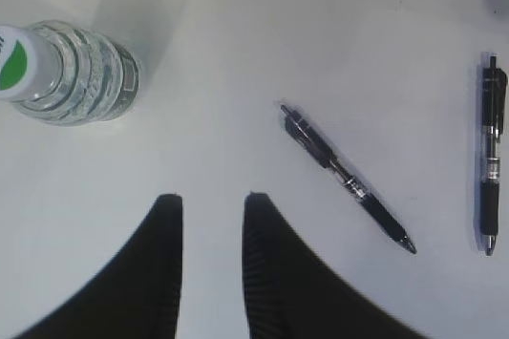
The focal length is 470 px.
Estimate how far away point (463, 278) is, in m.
0.36
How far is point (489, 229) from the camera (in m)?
0.35
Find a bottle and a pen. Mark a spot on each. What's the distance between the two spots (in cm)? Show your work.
Bottle: pixel (62, 73), depth ≈ 21.6 cm
Pen: pixel (297, 127), depth ≈ 35.6 cm
Difference across the image ≈ 13.9 cm
Depth difference = 35.6 − 21.6 = 14.0 cm
Distance = √(difference across the image² + depth difference²) = √(13.9² + 14.0²) = 19.7 cm
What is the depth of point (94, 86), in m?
0.25
